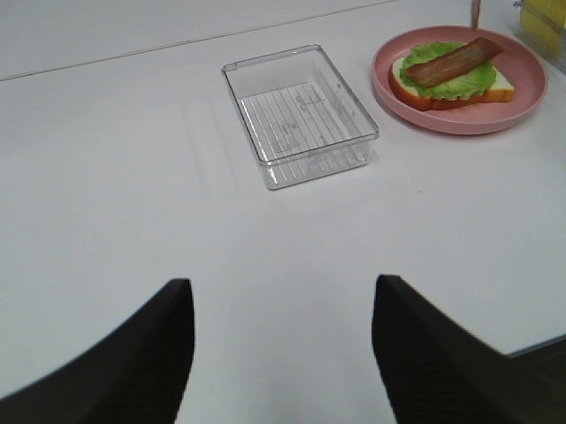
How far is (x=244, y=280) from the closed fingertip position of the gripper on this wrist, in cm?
28.9

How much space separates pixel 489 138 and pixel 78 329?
474 mm

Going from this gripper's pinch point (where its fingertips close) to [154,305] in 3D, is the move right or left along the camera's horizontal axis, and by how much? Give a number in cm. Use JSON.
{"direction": "left", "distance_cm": 2.9}

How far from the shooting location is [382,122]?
0.542 m

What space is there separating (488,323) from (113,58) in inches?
24.03

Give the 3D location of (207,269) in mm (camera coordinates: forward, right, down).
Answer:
(414, -70, 73)

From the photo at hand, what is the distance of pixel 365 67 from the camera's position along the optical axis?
62.1cm

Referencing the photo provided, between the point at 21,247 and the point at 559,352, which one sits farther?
the point at 21,247

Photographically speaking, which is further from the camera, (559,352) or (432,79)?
(432,79)

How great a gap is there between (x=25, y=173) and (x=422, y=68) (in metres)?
0.496

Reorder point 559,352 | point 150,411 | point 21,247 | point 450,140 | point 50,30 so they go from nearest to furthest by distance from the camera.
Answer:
point 150,411, point 559,352, point 21,247, point 450,140, point 50,30

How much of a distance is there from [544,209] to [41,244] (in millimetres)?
507

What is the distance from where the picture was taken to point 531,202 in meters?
0.447

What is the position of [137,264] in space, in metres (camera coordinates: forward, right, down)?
(0.422, -0.138, 0.069)

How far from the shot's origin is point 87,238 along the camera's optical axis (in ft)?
1.463

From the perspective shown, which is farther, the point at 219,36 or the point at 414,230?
the point at 219,36

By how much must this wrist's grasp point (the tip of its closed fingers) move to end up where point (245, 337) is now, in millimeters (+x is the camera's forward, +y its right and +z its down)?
(246, -30, 90)

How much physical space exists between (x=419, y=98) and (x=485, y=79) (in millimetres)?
86

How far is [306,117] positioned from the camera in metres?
0.556

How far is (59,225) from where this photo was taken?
0.459 m

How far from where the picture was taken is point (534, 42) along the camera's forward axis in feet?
2.045

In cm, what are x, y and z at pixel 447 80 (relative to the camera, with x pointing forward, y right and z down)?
(54.2, 20.4, -13.8)

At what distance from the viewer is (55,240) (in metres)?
0.446

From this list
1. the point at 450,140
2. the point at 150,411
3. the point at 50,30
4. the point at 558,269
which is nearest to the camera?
the point at 150,411

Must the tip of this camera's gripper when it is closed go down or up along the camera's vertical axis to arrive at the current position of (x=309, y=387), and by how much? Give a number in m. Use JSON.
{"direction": "down", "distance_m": 0.118}

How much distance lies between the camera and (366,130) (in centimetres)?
48.2
